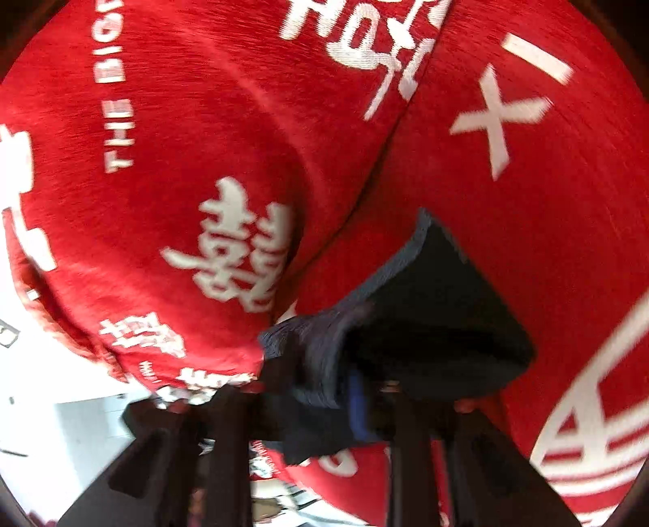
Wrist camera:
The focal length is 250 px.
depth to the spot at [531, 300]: 10.1 centimetres
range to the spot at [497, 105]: 9.3 centimetres
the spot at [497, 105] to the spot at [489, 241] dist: 8.6 centimetres
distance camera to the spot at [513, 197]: 10.5 centimetres
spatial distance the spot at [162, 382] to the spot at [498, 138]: 117.1 centimetres
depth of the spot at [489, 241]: 12.3 centimetres
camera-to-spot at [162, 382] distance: 83.5 centimetres
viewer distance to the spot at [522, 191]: 10.0 centimetres
